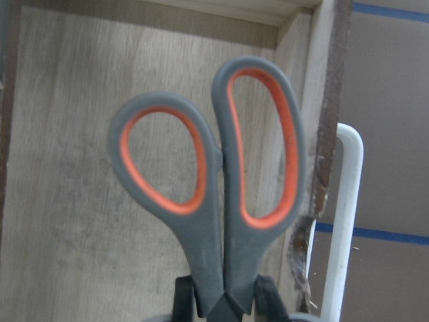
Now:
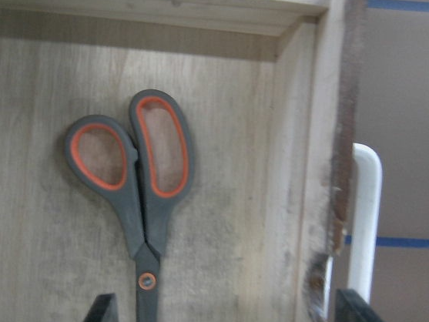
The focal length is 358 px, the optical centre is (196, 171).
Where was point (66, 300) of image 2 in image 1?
[73, 249]
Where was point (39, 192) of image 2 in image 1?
[56, 149]
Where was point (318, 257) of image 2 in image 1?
[302, 220]
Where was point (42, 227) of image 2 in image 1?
[56, 180]
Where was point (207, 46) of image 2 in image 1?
[216, 30]
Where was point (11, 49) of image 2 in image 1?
[41, 19]
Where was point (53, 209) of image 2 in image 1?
[67, 165]
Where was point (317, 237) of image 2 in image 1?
[303, 202]
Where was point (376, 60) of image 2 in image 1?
[370, 61]
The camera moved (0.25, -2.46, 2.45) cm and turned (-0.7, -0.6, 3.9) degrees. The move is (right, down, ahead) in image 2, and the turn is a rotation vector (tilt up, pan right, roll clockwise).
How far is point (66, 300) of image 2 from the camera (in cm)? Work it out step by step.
Match in image 1: (73, 249)
Lens distortion: small
Without the rotation = (73, 249) rotated by (0.7, 0.6, -3.9) degrees = (83, 252)
Disparity in y = 252 - 300 = -48 px
Pixels from centre = 252 - 171 = 81 px
Depth = (focal length · move down - pixels from centre · move ahead) / disparity = (358 · (-2.46) - 81 · 2.45) / (-48) = (-880.68 - 198.45) / (-48) = -1079.13 / (-48) = 22.5 cm
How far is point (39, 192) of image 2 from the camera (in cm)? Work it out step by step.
Match in image 1: (56, 149)
Lens distortion: small
Without the rotation = (56, 149) rotated by (0.7, 0.6, -3.9) degrees = (59, 154)
Disparity in y = 154 - 192 = -38 px
Pixels from centre = 154 - 171 = -17 px
Depth = (focal length · move down - pixels from centre · move ahead) / disparity = (358 · (-2.46) - (-17) · 2.45) / (-38) = (-880.68 - (-41.65)) / (-38) = -839.03 / (-38) = 22.1 cm
